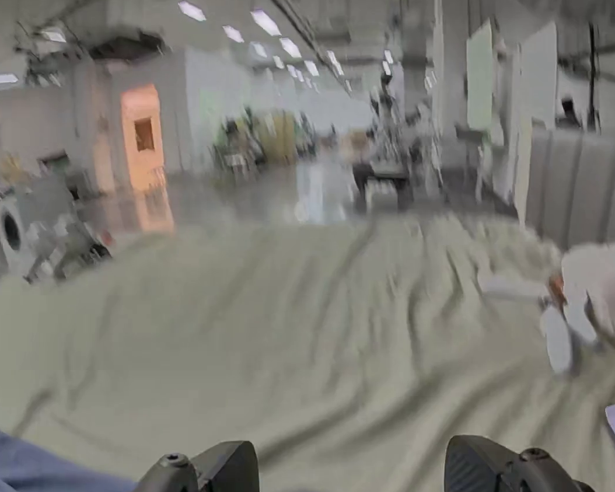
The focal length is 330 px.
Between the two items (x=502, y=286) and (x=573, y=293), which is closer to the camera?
(x=573, y=293)

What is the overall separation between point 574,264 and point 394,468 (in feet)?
1.75

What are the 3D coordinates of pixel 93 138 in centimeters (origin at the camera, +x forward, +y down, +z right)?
(648.3, -259.1, -492.9)

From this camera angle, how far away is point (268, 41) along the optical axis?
674.8 centimetres

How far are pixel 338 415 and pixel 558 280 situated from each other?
22.51 inches

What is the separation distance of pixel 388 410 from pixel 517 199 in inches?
133.22

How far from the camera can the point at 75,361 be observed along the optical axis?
0.48m

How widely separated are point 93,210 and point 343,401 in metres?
6.68

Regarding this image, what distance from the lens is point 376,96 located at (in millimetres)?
3895

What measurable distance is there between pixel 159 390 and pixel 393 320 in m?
0.39

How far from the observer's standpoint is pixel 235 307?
625 mm

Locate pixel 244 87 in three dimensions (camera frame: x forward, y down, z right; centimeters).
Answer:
(695.3, -356.5, -148.7)

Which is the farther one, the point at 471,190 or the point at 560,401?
the point at 471,190

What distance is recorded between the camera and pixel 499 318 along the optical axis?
0.50 metres

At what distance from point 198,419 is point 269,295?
32.5cm

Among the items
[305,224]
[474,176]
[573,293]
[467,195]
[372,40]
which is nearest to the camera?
[573,293]

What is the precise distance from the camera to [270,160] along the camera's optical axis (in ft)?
23.81

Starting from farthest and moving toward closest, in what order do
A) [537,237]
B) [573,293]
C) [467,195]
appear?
[467,195], [537,237], [573,293]

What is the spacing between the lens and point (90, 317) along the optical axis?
2.079 feet

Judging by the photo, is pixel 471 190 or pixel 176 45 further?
pixel 176 45

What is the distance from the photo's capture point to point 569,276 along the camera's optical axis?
51.7cm

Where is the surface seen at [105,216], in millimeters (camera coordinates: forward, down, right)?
(4893, -584, -3318)

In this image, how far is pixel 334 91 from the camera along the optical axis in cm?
692.9
